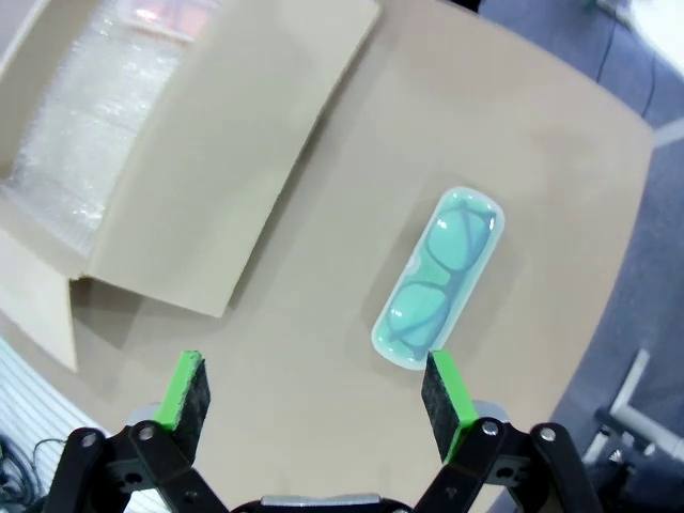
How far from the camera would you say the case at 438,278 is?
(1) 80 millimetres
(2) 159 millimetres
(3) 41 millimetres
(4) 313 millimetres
(4) 313 millimetres
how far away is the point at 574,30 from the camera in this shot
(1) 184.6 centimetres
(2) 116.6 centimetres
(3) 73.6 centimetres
(2) 116.6 centimetres
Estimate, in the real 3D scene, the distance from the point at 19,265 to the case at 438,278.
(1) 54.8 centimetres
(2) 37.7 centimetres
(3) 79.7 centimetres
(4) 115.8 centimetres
(2) 37.7 centimetres
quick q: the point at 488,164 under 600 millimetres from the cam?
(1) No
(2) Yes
(2) Yes
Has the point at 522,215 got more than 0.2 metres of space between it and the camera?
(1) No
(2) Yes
(2) Yes
